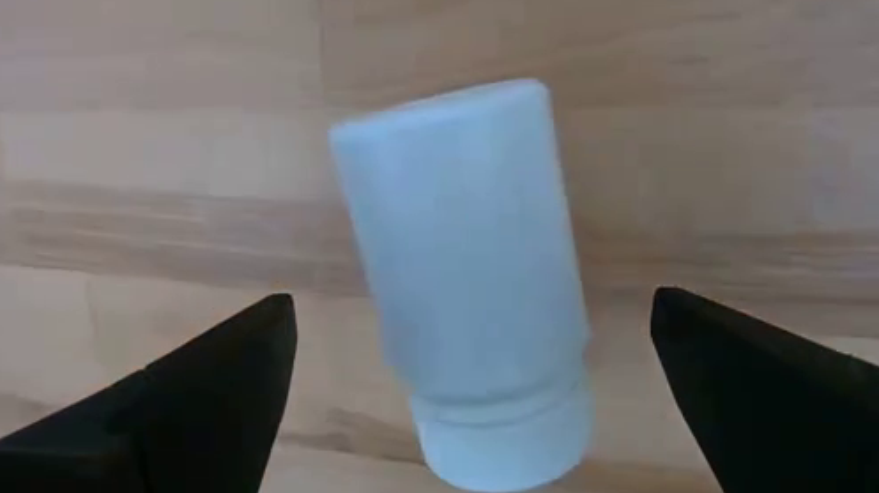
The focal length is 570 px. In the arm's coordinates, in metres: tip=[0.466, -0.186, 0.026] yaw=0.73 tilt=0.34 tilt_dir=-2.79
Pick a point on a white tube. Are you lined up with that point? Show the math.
White tube: pixel (464, 267)
Going straight down, the gripper lands at: (469, 308)
Gap right in the image ≈ 0.000 m
Gap up in the image ≈ 0.011 m
Image right, in the arm's axes = (cos(yaw), sin(yaw)) = (cos(0.73), sin(0.73)) = (0.745, 0.667)
Image up, in the arm's axes = (-sin(yaw), cos(yaw)) = (-0.667, 0.745)
Move = gap right × image right + gap up × image up = 0.000 × (0.745, 0.667) + 0.011 × (-0.667, 0.745) = (-0.007, 0.008) m
Goal = tip + move = (0.466, -0.186) + (-0.007, 0.008) = (0.459, -0.178) m
Distance to move = √((-0.007)² + 0.008²) = 0.011 m
Lined up (within 0.02 m)? 0.011 < 0.02, so yes
